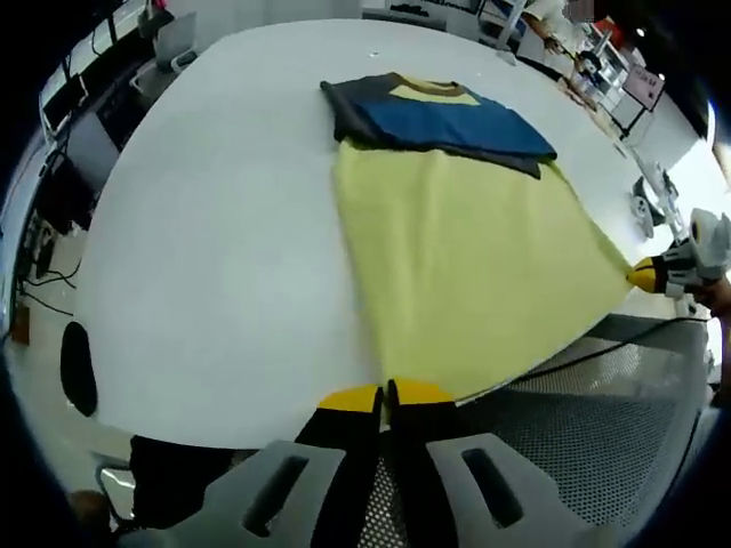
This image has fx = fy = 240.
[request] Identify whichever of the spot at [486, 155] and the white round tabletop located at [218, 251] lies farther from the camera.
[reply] The spot at [486, 155]
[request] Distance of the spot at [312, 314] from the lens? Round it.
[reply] 0.16 m
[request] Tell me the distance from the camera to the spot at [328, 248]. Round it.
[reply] 0.18 m
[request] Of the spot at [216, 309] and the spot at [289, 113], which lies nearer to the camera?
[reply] The spot at [216, 309]
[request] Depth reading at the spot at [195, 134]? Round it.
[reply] 0.21 m
